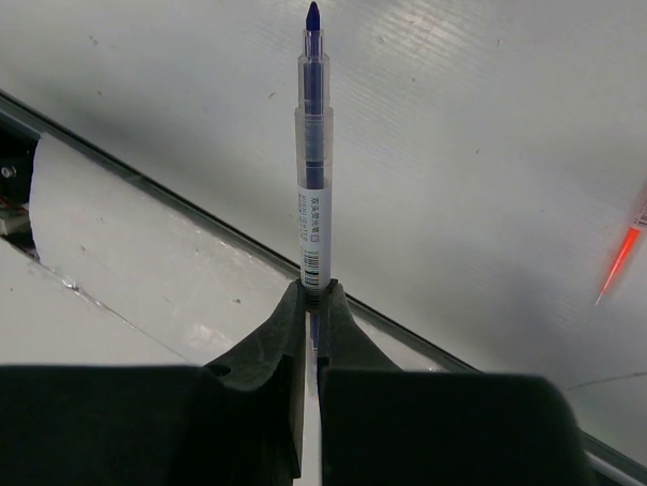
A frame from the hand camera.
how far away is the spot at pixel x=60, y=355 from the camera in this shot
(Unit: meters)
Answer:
0.489
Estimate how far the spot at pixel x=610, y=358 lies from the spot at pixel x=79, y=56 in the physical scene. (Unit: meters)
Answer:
0.458
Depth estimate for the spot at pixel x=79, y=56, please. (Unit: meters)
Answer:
0.345
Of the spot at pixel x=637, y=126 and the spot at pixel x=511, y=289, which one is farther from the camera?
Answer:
spot at pixel x=511, y=289
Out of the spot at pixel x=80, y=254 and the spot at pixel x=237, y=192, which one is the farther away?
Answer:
spot at pixel x=80, y=254
